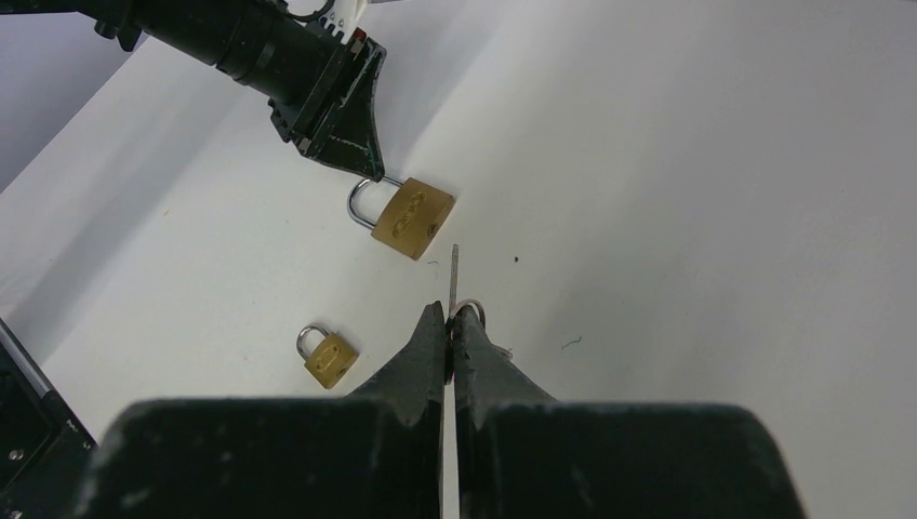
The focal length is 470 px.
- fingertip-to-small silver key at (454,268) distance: 25 cm
